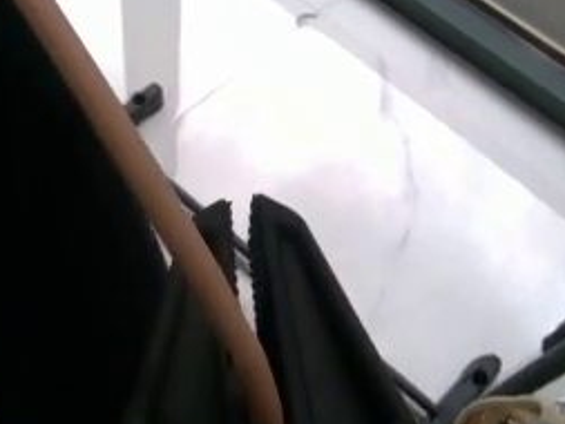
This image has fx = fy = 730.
Tell me the distance from the camera to the spot at (320, 166). Give it in metres. Answer in JSON. -> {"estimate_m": 1.32}
What's the z-distance of the spot at (559, 264) from the camera? Give it in metres. Answer in JSON. -> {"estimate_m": 1.29}
How much farther from the camera is the spot at (378, 170) than the spot at (474, 371)? Give it in metres. Answer in JSON. -> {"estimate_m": 0.19}
Verify: the spot at (436, 338) has smaller depth from the camera than the spot at (476, 110). Answer in JSON. -> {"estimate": true}
